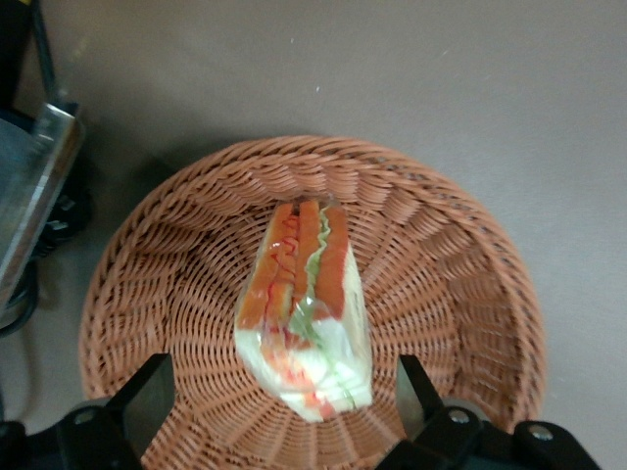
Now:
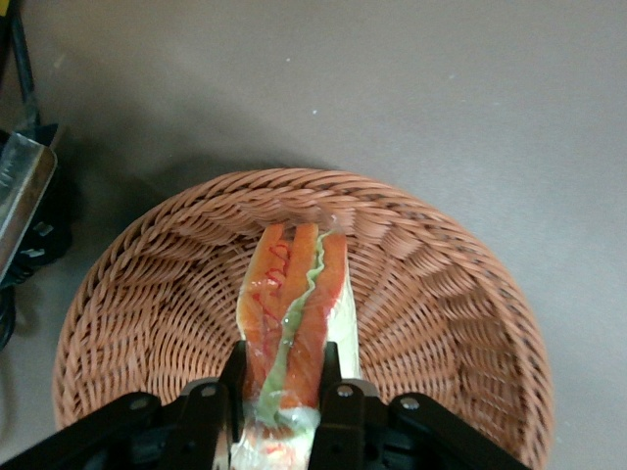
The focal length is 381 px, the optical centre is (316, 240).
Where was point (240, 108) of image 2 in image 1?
[248, 87]
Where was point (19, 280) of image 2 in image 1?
[43, 254]
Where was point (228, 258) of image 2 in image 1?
[240, 228]
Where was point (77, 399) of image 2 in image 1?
[102, 361]
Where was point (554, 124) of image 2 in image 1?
[542, 95]
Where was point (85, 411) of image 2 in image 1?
[109, 373]
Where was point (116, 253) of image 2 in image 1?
[137, 219]
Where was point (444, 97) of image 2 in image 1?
[438, 72]
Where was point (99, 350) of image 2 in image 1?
[121, 314]
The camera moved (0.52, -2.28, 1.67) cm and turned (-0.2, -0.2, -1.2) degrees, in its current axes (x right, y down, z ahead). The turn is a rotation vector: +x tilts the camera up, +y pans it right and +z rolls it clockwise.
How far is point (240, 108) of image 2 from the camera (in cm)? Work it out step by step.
Match in image 1: (248, 87)
Lens distortion: small
With the camera's turn undone = (248, 87) rotated by (0.2, 0.2, 1.2) degrees = (253, 84)
Disparity in y = 84 − 108 = -24 px
Pixels from centre = 84 − 240 = -156 px
Depth = (focal length × move down − pixels from centre × move ahead) / disparity = (381 × (-2.28) − (-156) × 1.67) / (-24) = (-868.68 − (-260.52)) / (-24) = -608.16 / (-24) = 25.3 cm
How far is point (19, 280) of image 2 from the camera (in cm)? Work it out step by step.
Match in image 1: (43, 254)
Lens distortion: small
With the camera's turn undone = (43, 254) rotated by (0.2, 0.2, 1.2) degrees = (45, 247)
Disparity in y = 247 − 280 = -33 px
Pixels from centre = 247 − 240 = 7 px
Depth = (focal length × move down − pixels from centre × move ahead) / disparity = (381 × (-2.28) − 7 × 1.67) / (-33) = (-868.68 − 11.69) / (-33) = -880.37 / (-33) = 26.7 cm
